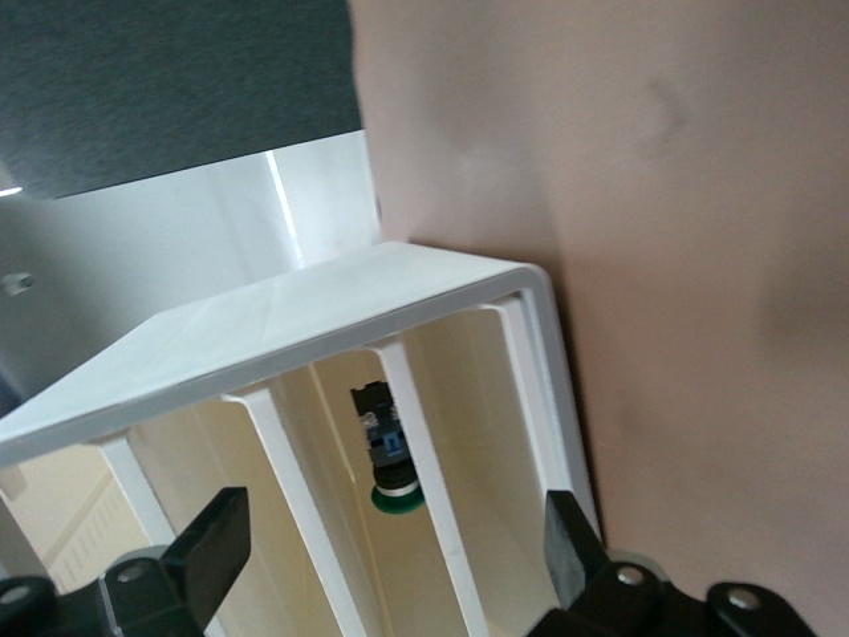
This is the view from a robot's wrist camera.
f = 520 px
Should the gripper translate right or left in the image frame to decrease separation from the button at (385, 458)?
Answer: left
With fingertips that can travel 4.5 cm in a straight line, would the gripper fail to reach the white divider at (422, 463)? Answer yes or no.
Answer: yes
